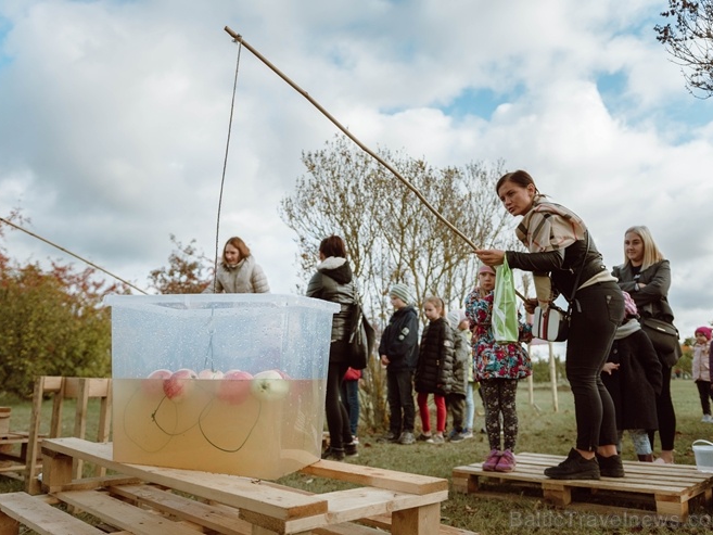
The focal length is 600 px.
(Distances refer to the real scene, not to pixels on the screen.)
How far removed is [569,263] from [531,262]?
295 mm

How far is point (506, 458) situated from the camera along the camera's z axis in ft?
12.6

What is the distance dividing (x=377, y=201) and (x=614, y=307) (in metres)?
6.28

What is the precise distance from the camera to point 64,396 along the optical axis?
393cm

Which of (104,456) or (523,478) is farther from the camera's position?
(523,478)

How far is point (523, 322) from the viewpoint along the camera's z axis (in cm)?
433

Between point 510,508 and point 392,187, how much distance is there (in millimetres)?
6419

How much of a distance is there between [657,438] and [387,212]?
15.6ft

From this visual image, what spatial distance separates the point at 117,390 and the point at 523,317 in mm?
3278

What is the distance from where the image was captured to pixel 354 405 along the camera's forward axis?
685cm

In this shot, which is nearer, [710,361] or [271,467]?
[271,467]

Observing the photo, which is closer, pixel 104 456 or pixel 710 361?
pixel 104 456

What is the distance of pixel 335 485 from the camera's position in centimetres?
421

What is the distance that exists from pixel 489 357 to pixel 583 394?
86 cm

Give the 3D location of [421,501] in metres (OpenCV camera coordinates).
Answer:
(0.19, 0.68, 1.75)

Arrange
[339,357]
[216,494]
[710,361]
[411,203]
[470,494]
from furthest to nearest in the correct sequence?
[411,203], [710,361], [339,357], [470,494], [216,494]

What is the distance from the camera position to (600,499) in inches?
141

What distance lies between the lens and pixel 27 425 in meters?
8.29

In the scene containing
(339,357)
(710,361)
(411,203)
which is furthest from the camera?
(411,203)

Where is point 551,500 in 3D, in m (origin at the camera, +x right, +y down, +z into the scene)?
(1.13, 1.35, 3.47)

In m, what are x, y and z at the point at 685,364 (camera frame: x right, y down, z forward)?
(13.40, 3.93, 24.49)

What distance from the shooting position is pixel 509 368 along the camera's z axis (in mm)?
4016

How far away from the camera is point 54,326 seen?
13079 mm
